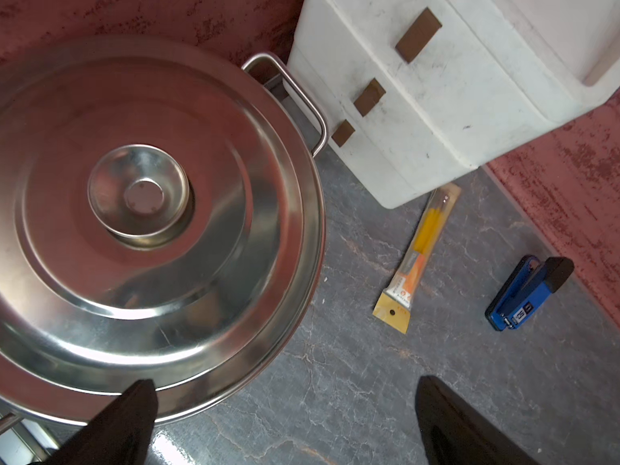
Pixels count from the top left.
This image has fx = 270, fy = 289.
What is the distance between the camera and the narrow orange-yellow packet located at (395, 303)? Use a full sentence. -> Seen from the camera, the narrow orange-yellow packet located at (395, 303) lies at a depth of 40.0 cm.
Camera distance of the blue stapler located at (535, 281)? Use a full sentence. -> The camera is separated from the blue stapler located at (535, 281) by 43.4 cm.
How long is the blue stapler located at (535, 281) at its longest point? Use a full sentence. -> Tip to tip, the blue stapler located at (535, 281) measures about 14.9 cm.
